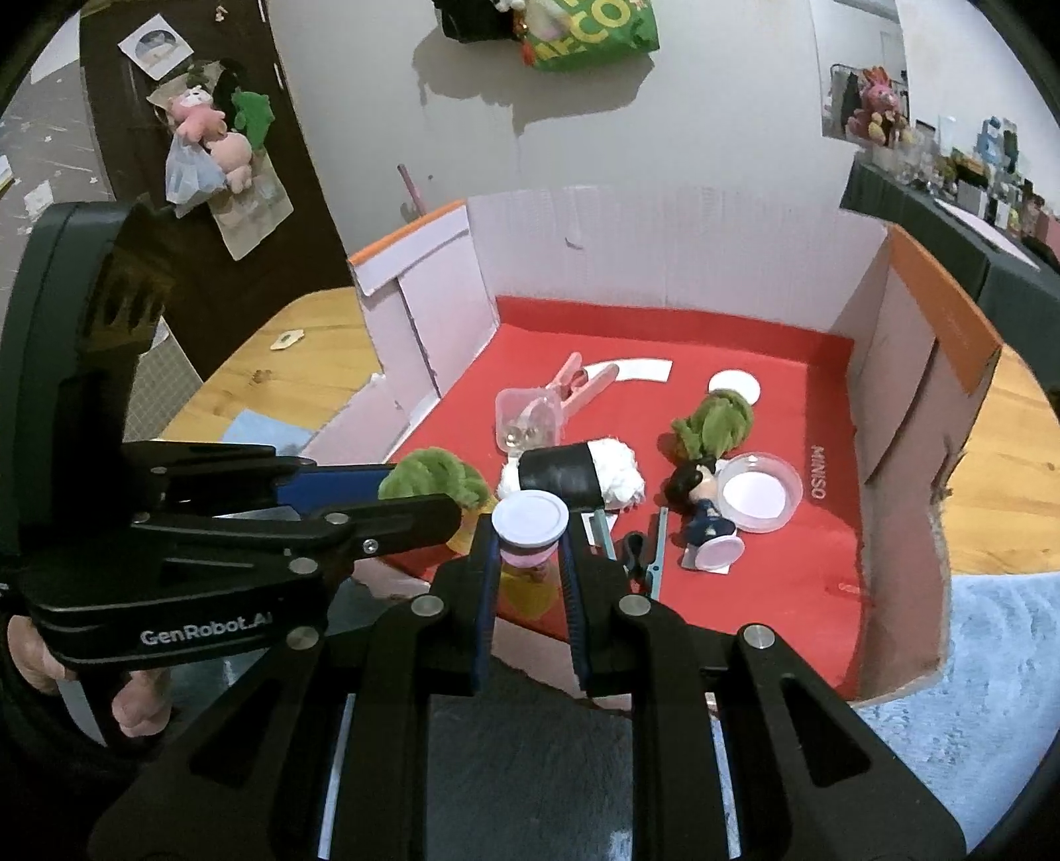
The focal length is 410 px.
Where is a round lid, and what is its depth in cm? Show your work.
Pixel: (528, 518)
Edges: (492, 519), (568, 519)
Apparent span = 568 - 492 = 76 px
True span ≈ 2.1 cm
Distance = focal length × true span / apparent span = 410 × 2.1 / 76 = 11.3 cm
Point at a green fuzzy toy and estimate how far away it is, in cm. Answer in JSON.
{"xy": [723, 420], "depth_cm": 17.4}
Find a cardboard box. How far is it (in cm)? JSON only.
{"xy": [870, 351], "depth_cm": 17.9}
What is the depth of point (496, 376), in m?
0.276
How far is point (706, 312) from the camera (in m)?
0.234
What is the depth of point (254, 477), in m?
0.130
